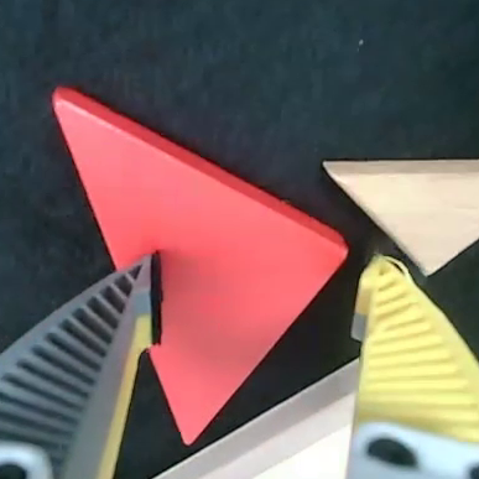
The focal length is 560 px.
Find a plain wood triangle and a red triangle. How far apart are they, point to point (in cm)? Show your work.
Plain wood triangle: pixel (442, 201), depth ≈ 11.6 cm
Red triangle: pixel (201, 224), depth ≈ 11.7 cm
Difference in the image plane ≈ 5.0 cm
Depth difference = 11.7 − 11.6 = 0.1 cm
Straight-line distance = √(difference in the image plane² + depth difference²) = √(5.0² + 0.1²) = 5.0 cm
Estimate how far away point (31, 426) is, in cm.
8.2
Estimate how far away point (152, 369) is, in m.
0.141
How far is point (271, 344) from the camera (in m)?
0.132
